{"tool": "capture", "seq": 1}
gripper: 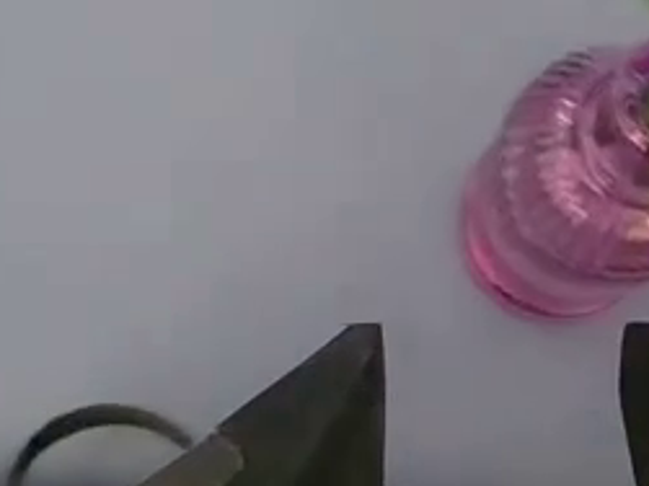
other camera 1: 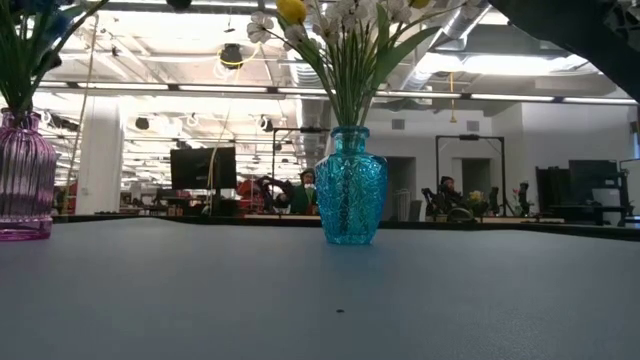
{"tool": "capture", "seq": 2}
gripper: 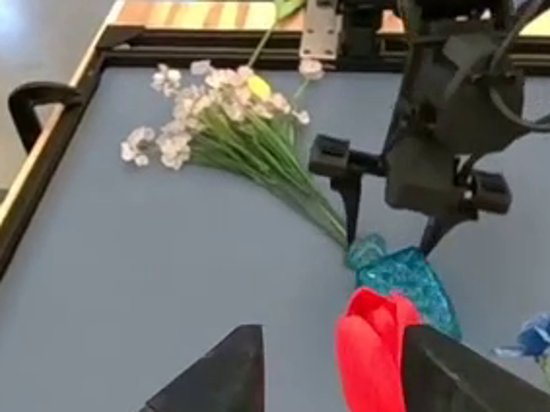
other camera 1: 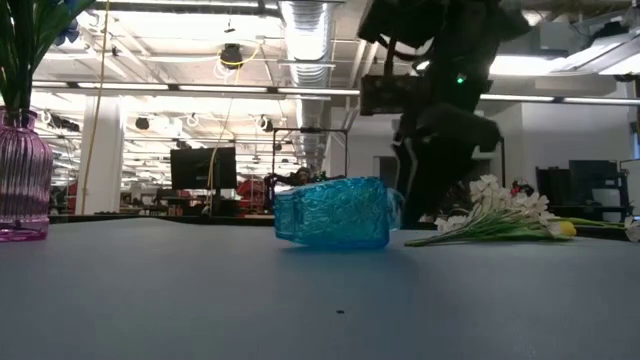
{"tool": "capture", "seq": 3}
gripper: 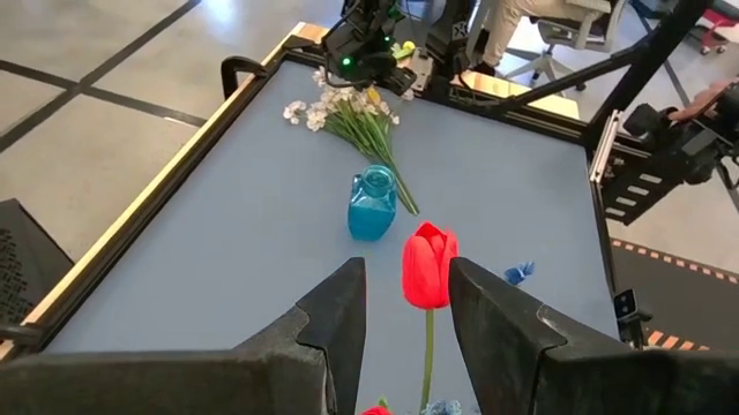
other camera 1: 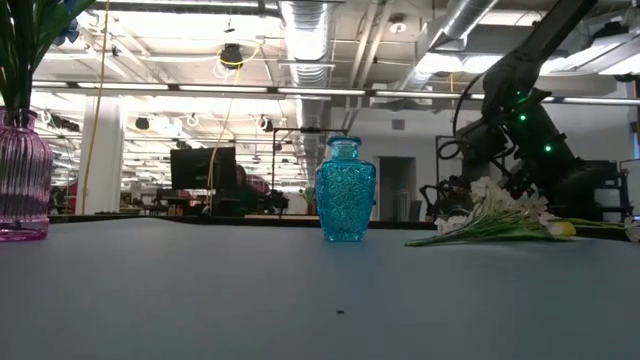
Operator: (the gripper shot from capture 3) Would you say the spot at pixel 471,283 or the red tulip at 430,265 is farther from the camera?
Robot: The red tulip at 430,265
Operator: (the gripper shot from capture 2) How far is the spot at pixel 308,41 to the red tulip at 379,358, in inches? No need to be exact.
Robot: About 30 inches
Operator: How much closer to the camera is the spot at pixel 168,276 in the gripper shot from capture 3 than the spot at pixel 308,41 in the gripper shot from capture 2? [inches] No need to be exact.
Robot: 16 inches
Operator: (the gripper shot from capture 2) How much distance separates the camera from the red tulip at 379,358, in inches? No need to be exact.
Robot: About 8 inches
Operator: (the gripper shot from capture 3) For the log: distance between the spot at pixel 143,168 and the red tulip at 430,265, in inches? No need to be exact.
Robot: About 68 inches
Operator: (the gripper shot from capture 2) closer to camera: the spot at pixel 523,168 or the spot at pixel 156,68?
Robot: The spot at pixel 523,168
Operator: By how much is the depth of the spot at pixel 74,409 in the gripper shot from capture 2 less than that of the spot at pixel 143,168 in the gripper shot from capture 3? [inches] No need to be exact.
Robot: 41 inches
